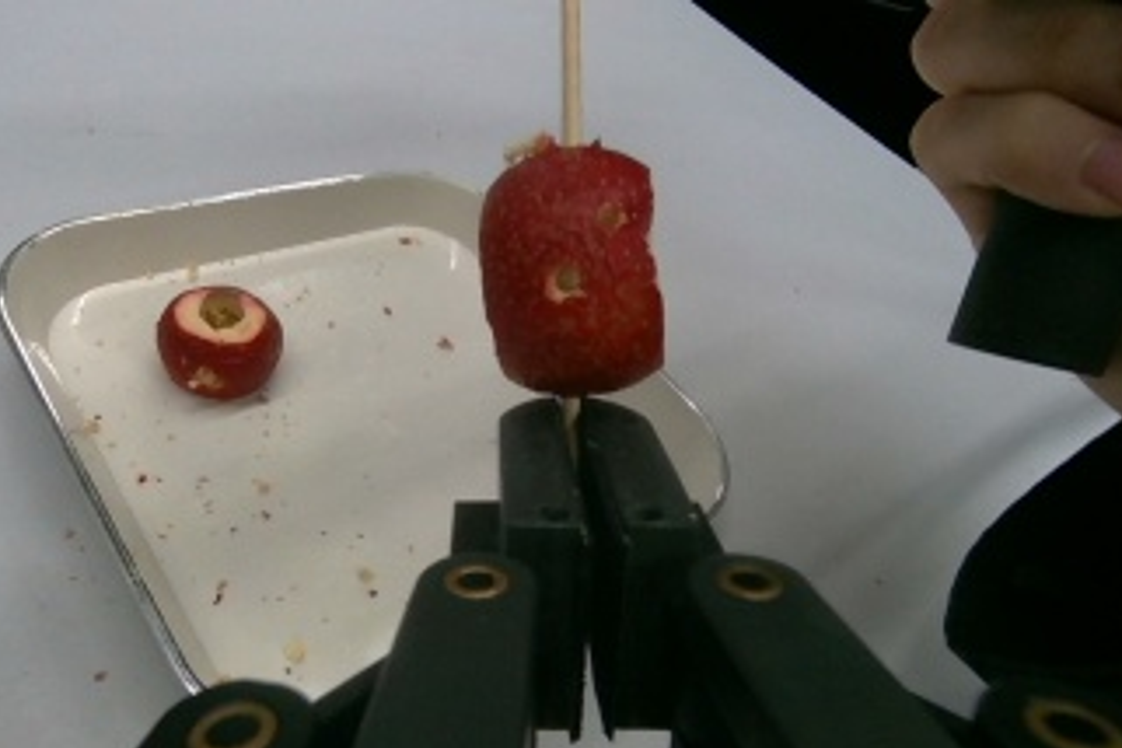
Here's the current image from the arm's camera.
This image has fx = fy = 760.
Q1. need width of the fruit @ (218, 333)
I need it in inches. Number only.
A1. 1.1

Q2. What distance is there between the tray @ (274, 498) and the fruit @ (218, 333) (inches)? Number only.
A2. 1.6

